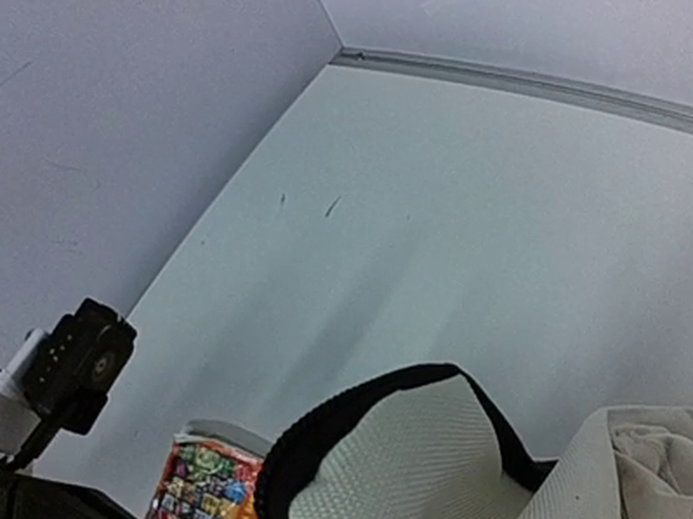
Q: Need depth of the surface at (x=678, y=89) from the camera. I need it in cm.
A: 48 cm
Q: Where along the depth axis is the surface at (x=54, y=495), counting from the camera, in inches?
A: 7 in
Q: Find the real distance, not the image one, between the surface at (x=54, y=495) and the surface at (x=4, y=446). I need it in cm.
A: 4 cm
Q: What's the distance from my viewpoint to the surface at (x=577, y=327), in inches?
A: 16 in
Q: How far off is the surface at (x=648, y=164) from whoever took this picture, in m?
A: 0.46 m
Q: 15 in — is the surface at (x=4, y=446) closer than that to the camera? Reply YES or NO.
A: YES
